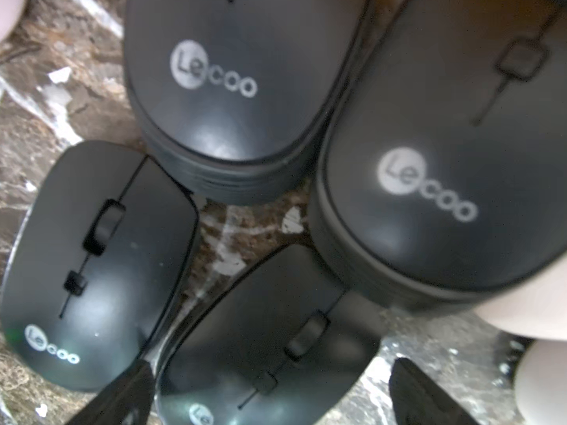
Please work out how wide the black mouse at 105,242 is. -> Close to 5.4 cm.
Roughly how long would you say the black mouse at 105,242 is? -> 8.5 cm, roughly.
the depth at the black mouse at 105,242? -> Around 8.5 cm.
